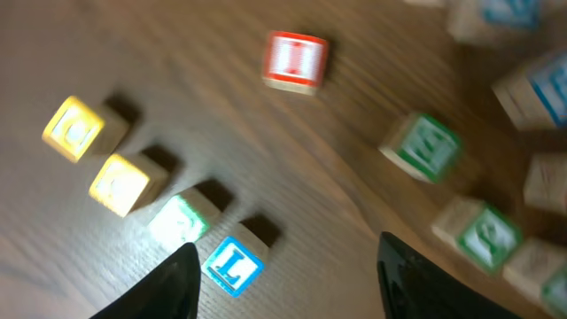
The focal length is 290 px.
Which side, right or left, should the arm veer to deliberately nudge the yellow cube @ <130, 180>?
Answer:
left
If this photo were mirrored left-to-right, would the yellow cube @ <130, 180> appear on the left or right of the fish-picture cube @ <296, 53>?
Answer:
right
